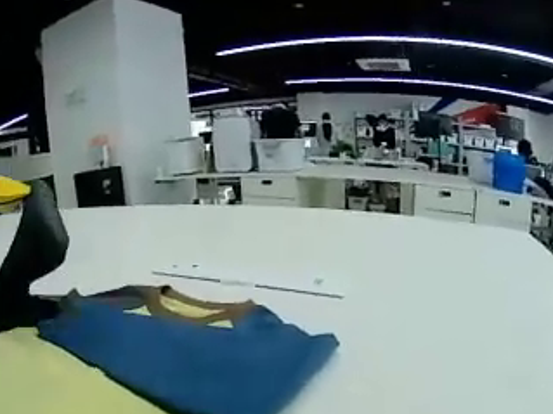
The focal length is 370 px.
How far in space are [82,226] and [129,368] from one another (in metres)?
0.842

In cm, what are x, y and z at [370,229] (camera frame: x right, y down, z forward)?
(21.3, 4.4, 81.7)

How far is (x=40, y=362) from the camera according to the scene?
0.890 feet

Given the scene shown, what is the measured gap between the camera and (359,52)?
225.61 inches

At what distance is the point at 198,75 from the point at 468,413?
606.7 cm

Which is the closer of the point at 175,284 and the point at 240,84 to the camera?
the point at 175,284

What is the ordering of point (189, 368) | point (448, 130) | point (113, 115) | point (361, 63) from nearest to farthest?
point (189, 368)
point (113, 115)
point (448, 130)
point (361, 63)

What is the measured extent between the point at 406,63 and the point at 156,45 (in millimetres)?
4428

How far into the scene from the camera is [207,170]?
108.84 inches

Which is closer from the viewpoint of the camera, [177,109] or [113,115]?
[113,115]

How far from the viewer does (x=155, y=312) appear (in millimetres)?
384

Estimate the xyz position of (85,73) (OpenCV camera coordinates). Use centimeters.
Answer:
(-152.6, -123.7, 270.4)

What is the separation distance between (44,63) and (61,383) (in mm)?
3589

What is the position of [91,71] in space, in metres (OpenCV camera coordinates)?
(-1.468, -1.236, 2.689)

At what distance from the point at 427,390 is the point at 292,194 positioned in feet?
7.222

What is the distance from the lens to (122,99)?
2.667 m

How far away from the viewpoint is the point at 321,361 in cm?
29.4

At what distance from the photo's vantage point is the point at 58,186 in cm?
296.8

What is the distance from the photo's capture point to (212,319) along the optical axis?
1.223ft

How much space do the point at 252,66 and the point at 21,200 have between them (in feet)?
20.473

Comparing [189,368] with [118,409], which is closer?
[118,409]

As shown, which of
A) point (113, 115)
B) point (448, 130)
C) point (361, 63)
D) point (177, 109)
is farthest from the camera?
point (361, 63)

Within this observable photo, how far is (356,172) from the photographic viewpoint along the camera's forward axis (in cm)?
269.8
